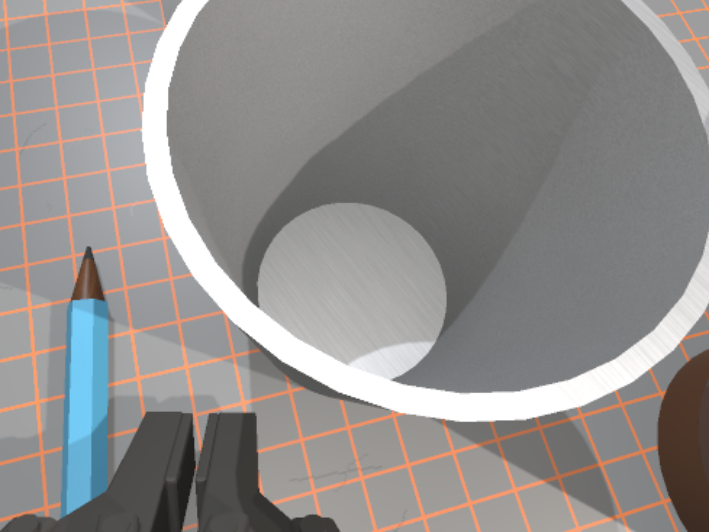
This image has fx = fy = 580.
how far away is the pencil at (84, 396) from the camera in this shot
[A] 5 inches
[B] 2 inches
=> A
How far are the cup at (438, 163) and the pencil at (84, 396) from each other?
[A] 4 inches
[B] 2 inches
=> A
distance from camera to the spot at (612, 277)?
[A] 4 inches
[B] 7 inches
=> A
Tell me the depth offset from the spot at (289, 163) to the spot at (605, 419). Use inches. No need to be exact.
=> 1 inch
How distant is the spot at (605, 419) from the spot at (409, 2)?
[A] 3 inches
[B] 7 inches
[C] 5 inches
=> C
Next: the spot at (409, 2) or the cup at (438, 163), which is closer to the camera?
[A] the cup at (438, 163)
[B] the spot at (409, 2)
=> B
